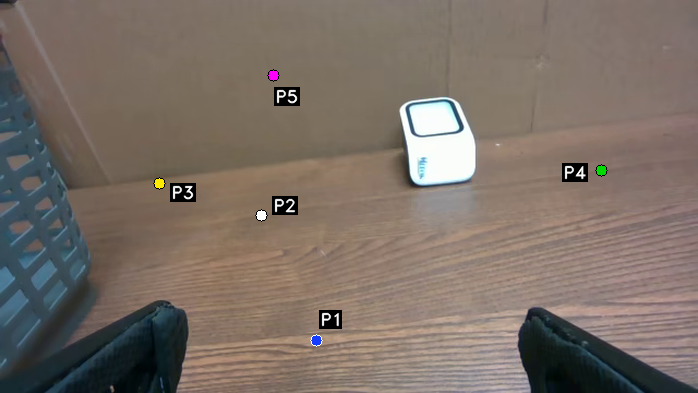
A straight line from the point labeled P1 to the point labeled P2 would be 9 inches long.
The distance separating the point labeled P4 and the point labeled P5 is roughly 20 inches.
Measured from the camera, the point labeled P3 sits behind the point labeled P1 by 12 inches.
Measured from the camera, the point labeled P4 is 19 inches away.
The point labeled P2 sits 19 inches from the camera.
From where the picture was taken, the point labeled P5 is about 23 inches away.
